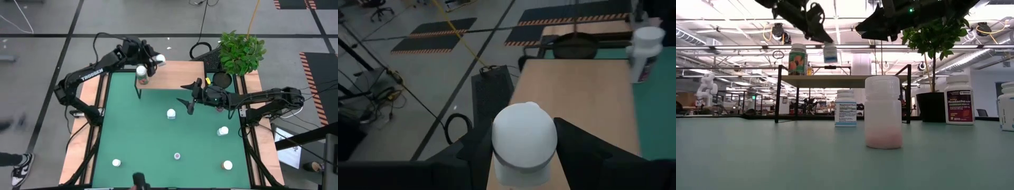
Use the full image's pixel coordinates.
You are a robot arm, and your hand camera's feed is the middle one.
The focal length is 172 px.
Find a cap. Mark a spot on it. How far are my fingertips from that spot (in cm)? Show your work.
Where the fingertips would meet: at (524, 126), depth ≈ 11.0 cm
Cap: at (524, 138), depth ≈ 9.3 cm
Forward = object depth - fingertip depth = 9.3 - 11.0 = -1.7 cm
Right of the fingertips ≈ -0.2 cm
Down from the fingertips ≈ 0.4 cm
Straight-line distance = √(forward² + right² + down²) = √((-1.7)² + (-0.2)² + 0.4²) = 1.8 cm
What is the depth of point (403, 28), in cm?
385.0
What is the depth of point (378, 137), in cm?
180.7
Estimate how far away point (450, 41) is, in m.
2.829
